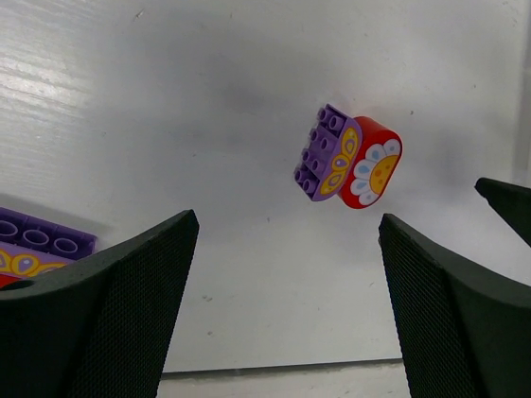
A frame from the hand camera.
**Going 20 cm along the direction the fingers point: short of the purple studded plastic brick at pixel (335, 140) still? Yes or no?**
No

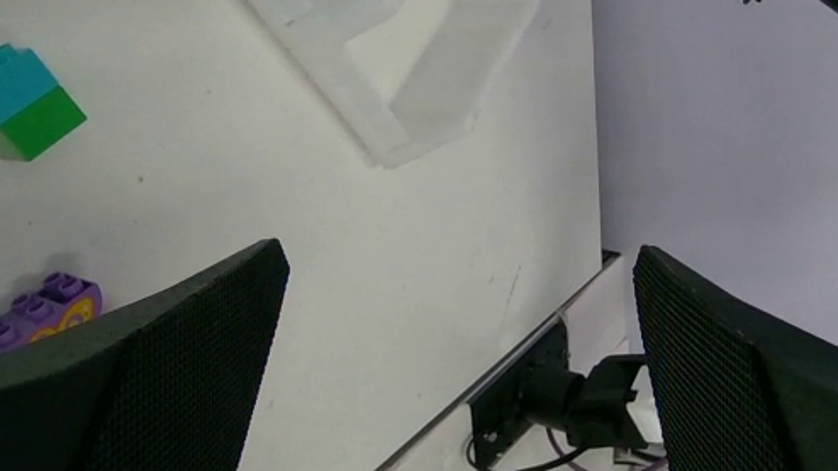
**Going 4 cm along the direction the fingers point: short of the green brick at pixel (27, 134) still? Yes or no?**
Yes

